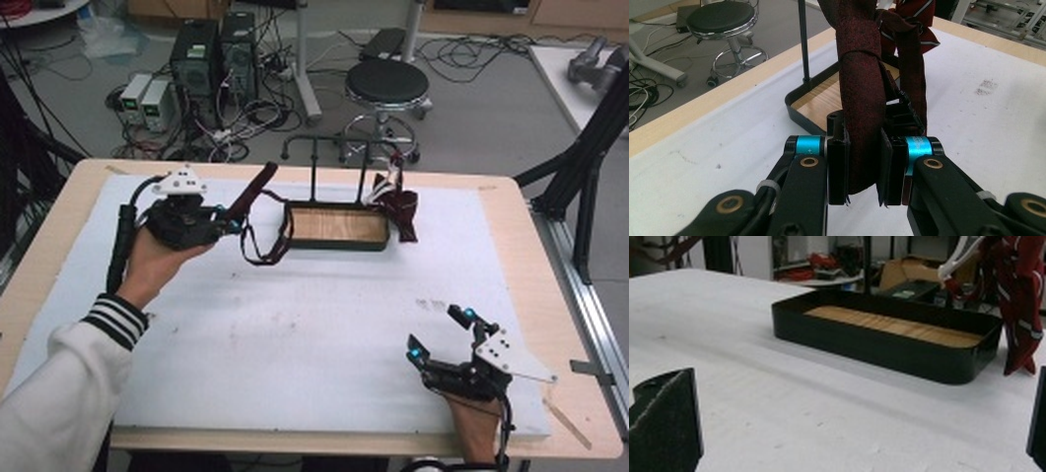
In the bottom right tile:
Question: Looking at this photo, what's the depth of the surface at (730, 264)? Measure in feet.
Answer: 4.9

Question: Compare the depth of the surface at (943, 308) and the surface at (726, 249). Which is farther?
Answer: surface at (726, 249)

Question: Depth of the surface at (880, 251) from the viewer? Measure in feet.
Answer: 11.4

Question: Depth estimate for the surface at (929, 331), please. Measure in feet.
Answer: 1.2

